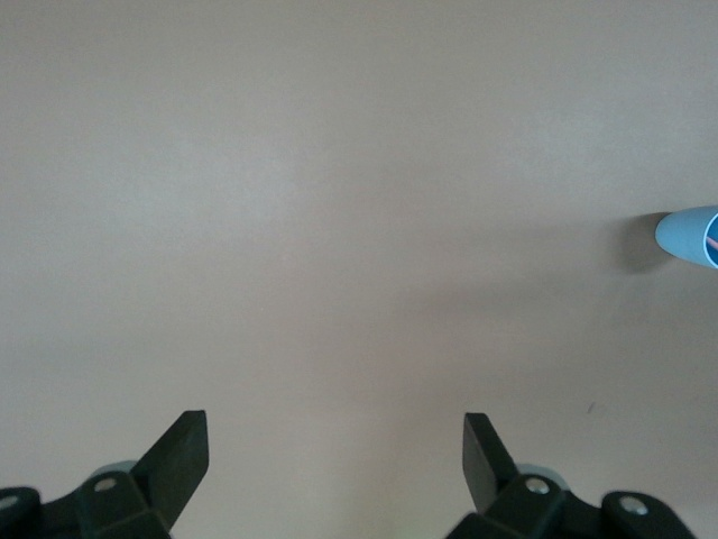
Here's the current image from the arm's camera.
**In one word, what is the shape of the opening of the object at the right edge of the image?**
Round

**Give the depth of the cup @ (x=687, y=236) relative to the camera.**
That's 515mm.

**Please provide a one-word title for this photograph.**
Emptiness

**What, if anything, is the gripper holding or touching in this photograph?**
The gripper is not holding or touching any object.

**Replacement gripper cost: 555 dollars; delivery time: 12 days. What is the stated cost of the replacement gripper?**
555 dollars

